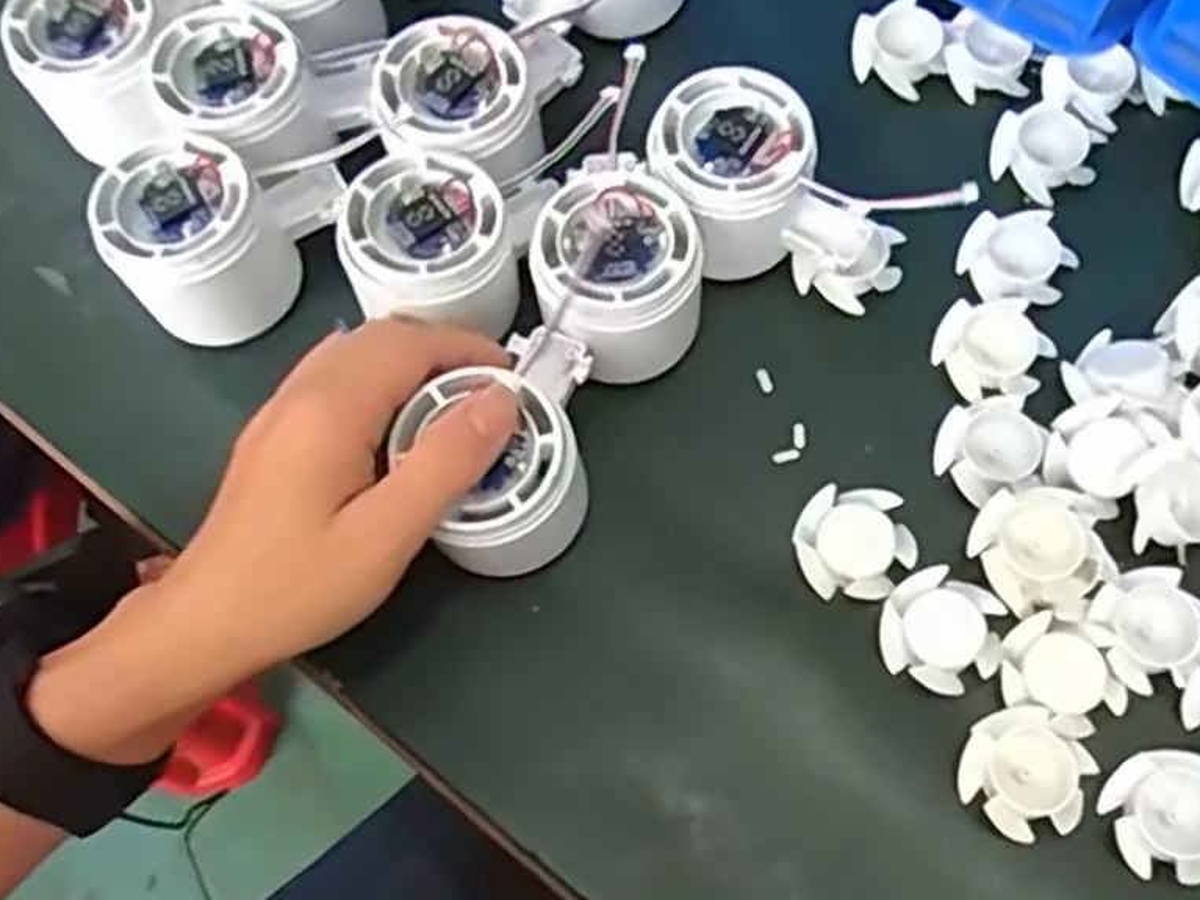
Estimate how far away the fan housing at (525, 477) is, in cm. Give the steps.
Endpoints: (488, 368), (488, 578)
Actual size ≈ 6.9 cm
Apparent size = 578 - 368 = 210 px
Focal length ≈ 1040 px
Depth = focal length × actual size / apparent size = 1040 × 6.9 / 210 = 34.2 cm
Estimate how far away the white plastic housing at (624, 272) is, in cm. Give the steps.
Endpoints: (621, 165), (621, 387)
Actual size ≈ 7.9 cm
Apparent size = 387 - 165 = 222 px
Depth = focal length × actual size / apparent size = 1040 × 7.9 / 222 = 37.0 cm
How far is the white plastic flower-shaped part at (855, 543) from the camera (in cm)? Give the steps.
Endpoints: (792, 543), (917, 544)
Actual size ≈ 4.4 cm
Apparent size = √((917 - 792)² + (544 - 543)²) = 125 px
Depth = focal length × actual size / apparent size = 1040 × 4.4 / 125 = 36.6 cm
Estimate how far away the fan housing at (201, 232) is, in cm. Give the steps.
Endpoints: (87, 200), (342, 200)
Actual size ≈ 9.3 cm
Apparent size = 342 - 87 = 255 px
Depth = focal length × actual size / apparent size = 1040 × 9.3 / 255 = 37.9 cm
